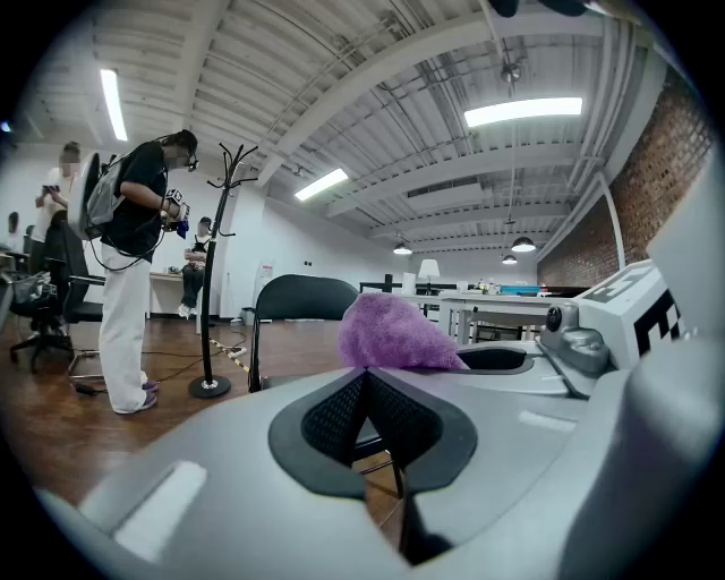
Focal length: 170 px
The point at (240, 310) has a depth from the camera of 2.70 m.
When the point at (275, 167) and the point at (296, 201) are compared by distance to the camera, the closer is the point at (275, 167).
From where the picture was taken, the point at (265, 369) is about 1.27 m away.
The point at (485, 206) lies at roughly 3.39 m from the camera.
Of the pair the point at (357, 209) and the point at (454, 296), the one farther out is the point at (357, 209).
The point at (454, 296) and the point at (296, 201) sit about 3.95 m from each other.
